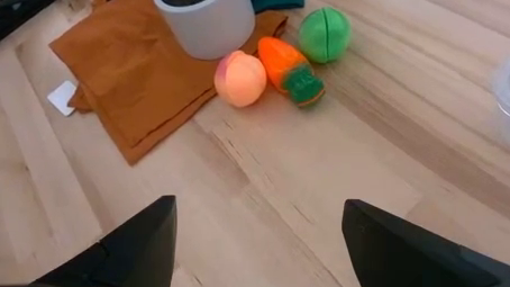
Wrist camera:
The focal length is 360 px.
In the picture, does the white plant pot seen at (213,24) sit to the left or to the right of the jaws of the gripper? Left
Which direction, right or left, gets the green ball seen at (326,29) over to the peach-coloured ball seen at (240,75)? Left
Measured from the camera's view, what's the offset of the brown cloth seen at (146,87) from the white plant pot seen at (213,24) in left/right, up/down and forward/back? 7.8 centimetres left; 5.6 centimetres down; 4.8 centimetres forward
